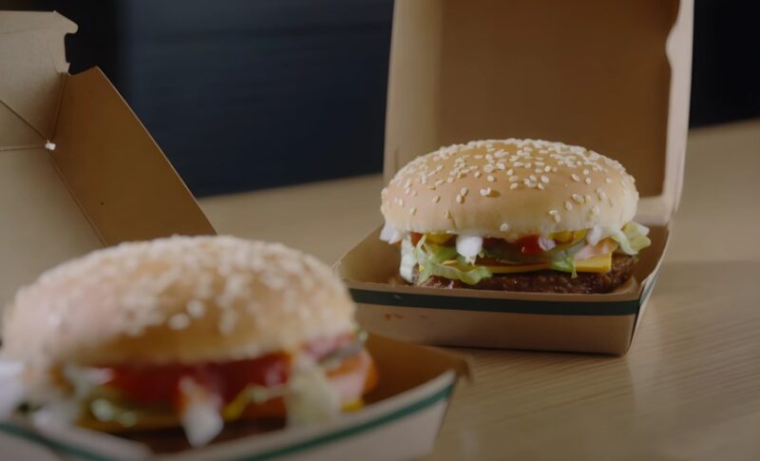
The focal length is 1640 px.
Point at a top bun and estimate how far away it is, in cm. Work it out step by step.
Position in the image: (509, 190)
Edges: (382, 194), (635, 186)
Size in pixels = √((635 − 382)² + (194 − 186)²) = 253 px
Physical size ≈ 10.0 cm
Distance = focal length × physical size ÷ size in pixels = 1640 × 10.0 ÷ 253 = 64.8 cm
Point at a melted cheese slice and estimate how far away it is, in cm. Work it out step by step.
Position in the image: (580, 265)
Edges: (444, 263), (611, 263)
Size in pixels = 611 − 444 = 167 px
Physical size ≈ 6.7 cm
Distance = focal length × physical size ÷ size in pixels = 1640 × 6.7 ÷ 167 = 65.8 cm
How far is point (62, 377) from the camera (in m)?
0.472
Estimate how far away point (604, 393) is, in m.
0.559
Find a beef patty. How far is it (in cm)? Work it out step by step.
Position in the image: (547, 279)
Edges: (420, 285), (631, 274)
Size in pixels = √((631 − 420)² + (285 − 274)²) = 211 px
Physical size ≈ 8.4 cm
Distance = focal length × physical size ÷ size in pixels = 1640 × 8.4 ÷ 211 = 65.3 cm
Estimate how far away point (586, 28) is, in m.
0.797
